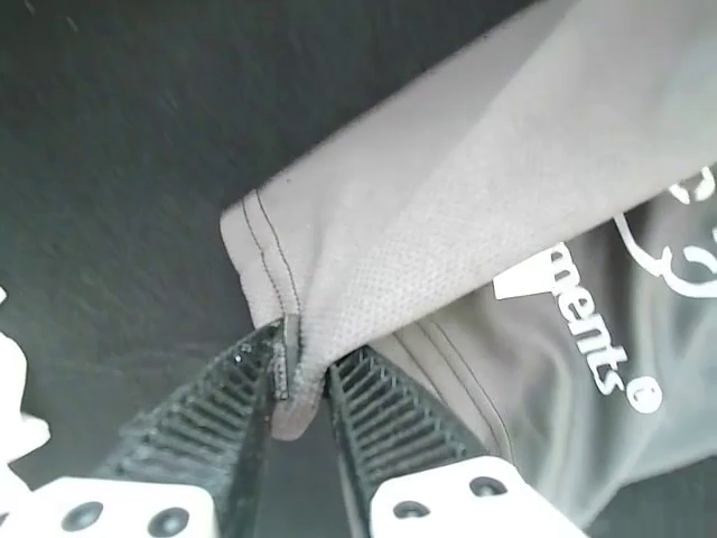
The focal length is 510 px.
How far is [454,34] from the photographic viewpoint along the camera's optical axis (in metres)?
0.18

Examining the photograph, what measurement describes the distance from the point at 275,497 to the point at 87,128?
17.2 cm

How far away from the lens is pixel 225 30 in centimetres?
18.5

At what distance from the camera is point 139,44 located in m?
0.19

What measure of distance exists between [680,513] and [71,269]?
0.869 ft

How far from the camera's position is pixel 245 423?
9.3 centimetres

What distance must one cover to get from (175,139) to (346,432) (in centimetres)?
14.4

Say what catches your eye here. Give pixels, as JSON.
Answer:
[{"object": "grey shirt", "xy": [448, 214]}]

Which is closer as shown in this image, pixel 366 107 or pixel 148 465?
pixel 148 465

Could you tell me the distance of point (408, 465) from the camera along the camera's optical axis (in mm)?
85

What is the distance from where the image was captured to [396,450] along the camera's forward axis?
0.09 m

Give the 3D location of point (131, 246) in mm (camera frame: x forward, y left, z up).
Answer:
(203, 85, 6)

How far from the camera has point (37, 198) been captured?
7.99 inches

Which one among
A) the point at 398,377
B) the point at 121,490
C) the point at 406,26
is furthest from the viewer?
the point at 406,26

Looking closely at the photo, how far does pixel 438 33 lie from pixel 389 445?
5.77 inches

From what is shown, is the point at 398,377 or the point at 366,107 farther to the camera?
the point at 366,107

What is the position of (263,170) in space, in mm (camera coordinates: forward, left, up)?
(196, 32, 35)

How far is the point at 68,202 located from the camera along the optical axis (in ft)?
0.66
